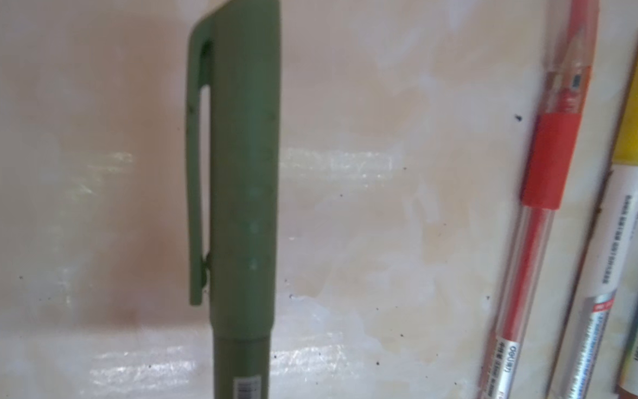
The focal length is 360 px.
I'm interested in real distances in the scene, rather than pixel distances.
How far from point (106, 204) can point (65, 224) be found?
0.013 metres

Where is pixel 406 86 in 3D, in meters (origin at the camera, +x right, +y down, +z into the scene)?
(0.025, -0.032, 0.125)

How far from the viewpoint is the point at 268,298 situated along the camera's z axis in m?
0.067

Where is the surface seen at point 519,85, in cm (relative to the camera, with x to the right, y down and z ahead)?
(6.3, -3.4, 14.1)

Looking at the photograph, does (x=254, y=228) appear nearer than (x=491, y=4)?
Yes

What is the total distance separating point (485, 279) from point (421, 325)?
0.029 meters

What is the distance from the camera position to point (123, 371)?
0.341 feet

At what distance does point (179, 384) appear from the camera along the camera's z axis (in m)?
0.112

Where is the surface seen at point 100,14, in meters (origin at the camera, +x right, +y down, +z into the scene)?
(-0.057, -0.045, 0.087)

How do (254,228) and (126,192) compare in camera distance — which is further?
(126,192)

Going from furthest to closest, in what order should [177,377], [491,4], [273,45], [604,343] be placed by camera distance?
[604,343] → [491,4] → [177,377] → [273,45]

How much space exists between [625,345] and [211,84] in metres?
0.210

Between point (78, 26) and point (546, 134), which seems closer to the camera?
point (78, 26)

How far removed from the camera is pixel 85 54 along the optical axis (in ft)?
0.285

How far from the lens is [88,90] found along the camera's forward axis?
0.088 meters

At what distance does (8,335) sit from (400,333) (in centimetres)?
13.2

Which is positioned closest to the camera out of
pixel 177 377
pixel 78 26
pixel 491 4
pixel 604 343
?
pixel 78 26

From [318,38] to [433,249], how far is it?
78mm

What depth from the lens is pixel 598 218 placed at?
0.162 metres

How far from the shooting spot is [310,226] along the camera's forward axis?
0.121m

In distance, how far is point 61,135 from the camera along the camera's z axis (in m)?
0.087

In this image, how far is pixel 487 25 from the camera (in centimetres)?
13.2

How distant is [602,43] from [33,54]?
17.9 centimetres
